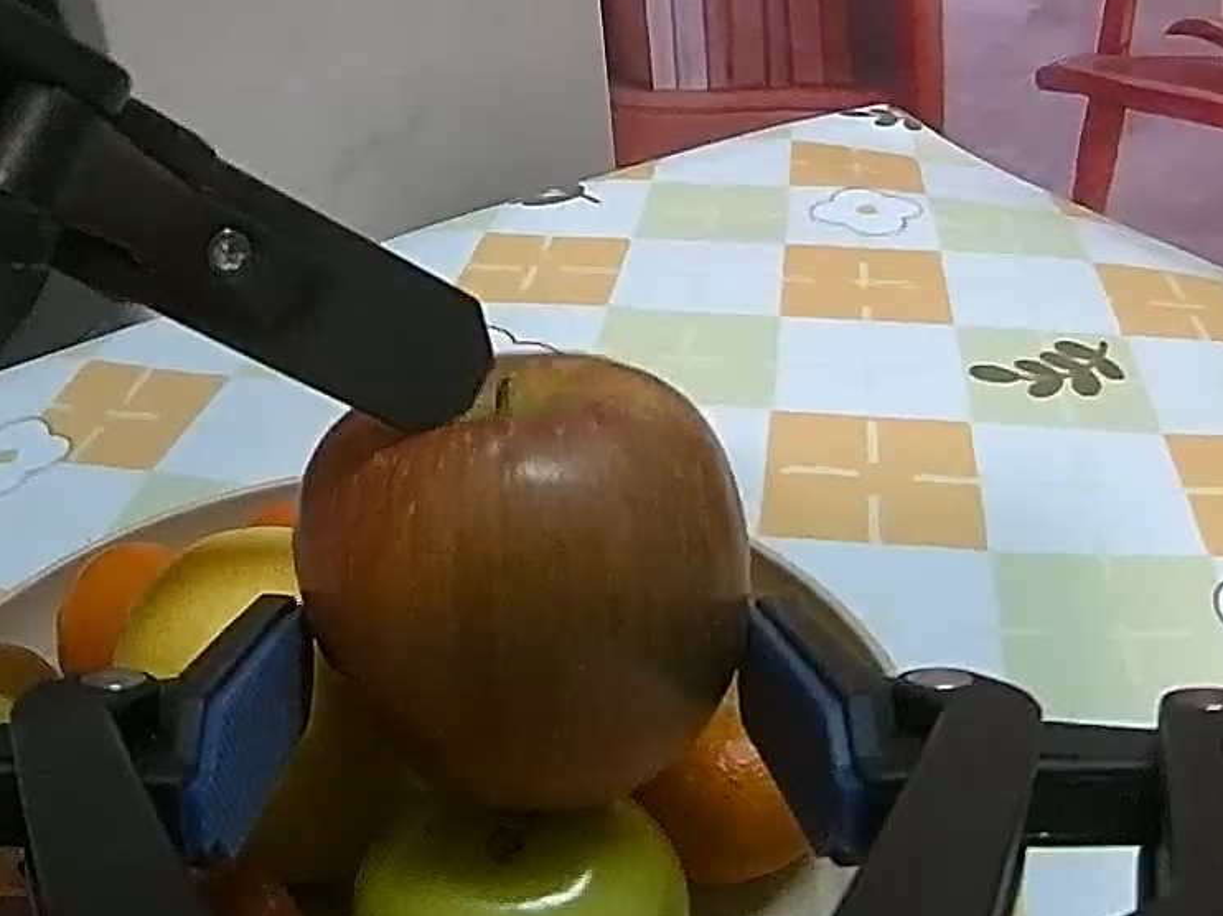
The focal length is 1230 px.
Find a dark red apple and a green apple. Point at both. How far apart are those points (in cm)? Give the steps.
Dark red apple: at (529, 585), depth: about 12.1 cm
Green apple: at (457, 882), depth: about 14.0 cm
Difference in the image plane: about 4.3 cm
Depth difference = 14.0 - 12.1 = 1.9 cm
Straight-line distance = sqrt(difference in the image plane^2 + depth difference^2) = sqrt(4.3^2 + 1.9^2) = 4.7 cm
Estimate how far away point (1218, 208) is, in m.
0.695
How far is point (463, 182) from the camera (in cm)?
117.3
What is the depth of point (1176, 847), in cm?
6.3
